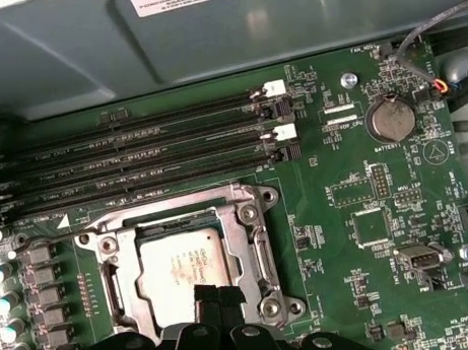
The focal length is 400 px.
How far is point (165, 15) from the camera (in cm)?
10.6
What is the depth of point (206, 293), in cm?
14.4
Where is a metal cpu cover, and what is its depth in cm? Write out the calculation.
Position in the image: (150, 275)
Opposite edges: (104, 290), (270, 252)
Apparent span = √((270 - 104)² + (290 - 252)²) = 170 px
Physical span ≈ 8.2 cm
Distance from the camera = focal length · physical span / apparent span = 400 · 8.2 / 170 = 19.3 cm
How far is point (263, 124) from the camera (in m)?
0.20
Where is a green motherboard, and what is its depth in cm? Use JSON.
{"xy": [372, 221], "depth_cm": 19.5}
